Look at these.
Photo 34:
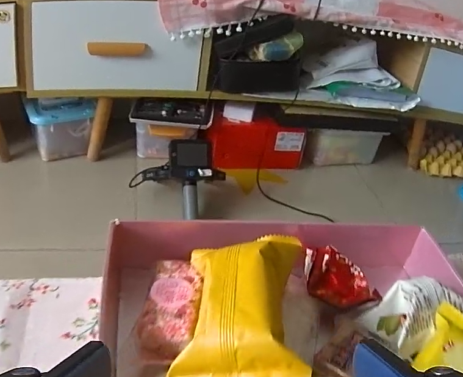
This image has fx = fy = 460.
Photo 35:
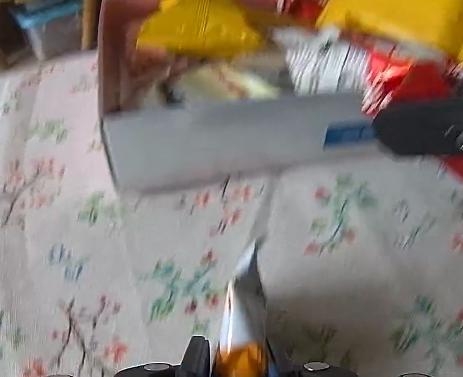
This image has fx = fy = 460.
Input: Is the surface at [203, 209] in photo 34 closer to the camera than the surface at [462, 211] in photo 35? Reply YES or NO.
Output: NO
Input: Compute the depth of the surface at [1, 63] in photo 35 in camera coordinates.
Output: approx. 100.8 centimetres
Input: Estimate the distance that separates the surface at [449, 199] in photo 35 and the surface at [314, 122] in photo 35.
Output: approx. 8.3 centimetres
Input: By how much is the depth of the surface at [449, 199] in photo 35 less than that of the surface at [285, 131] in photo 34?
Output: 85.7 centimetres
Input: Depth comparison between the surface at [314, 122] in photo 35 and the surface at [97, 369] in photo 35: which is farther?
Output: the surface at [314, 122] in photo 35
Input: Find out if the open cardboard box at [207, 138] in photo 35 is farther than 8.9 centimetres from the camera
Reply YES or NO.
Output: YES
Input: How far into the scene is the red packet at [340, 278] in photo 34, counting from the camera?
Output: approx. 30.4 centimetres
